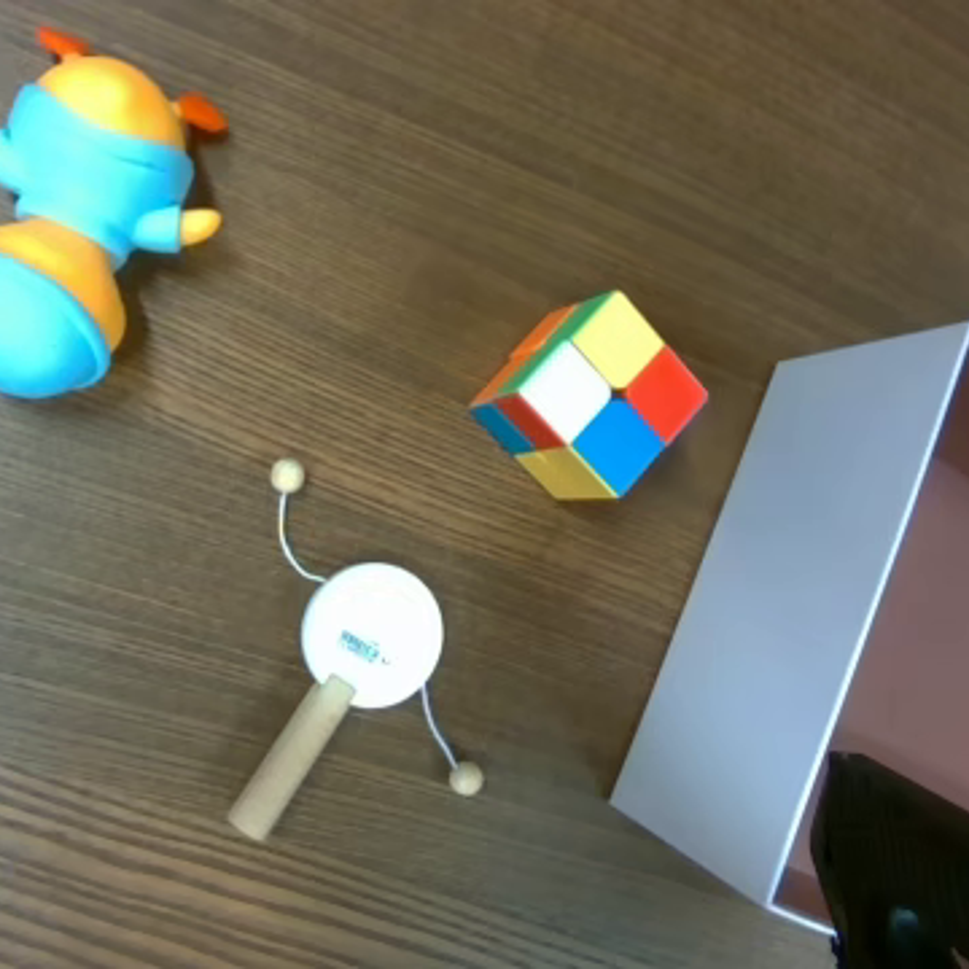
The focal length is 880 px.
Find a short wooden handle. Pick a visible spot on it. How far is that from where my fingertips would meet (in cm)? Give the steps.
Where the fingertips would meet: pixel (393, 794), depth: about 9.5 cm
Short wooden handle: pixel (313, 722), depth: about 29.2 cm
Forward = object depth - fingertip depth = 29.2 - 9.5 = 19.7 cm
Right of the fingertips: about -2.9 cm
Down from the fingertips: about 4.6 cm
Straight-line distance = sqrt(forward^2 + right^2 + down^2) = sqrt(19.7^2 + (-2.9)^2 + 4.6^2) = 20.4 cm
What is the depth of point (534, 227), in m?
0.33
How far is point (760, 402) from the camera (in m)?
0.36
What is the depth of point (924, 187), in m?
0.38
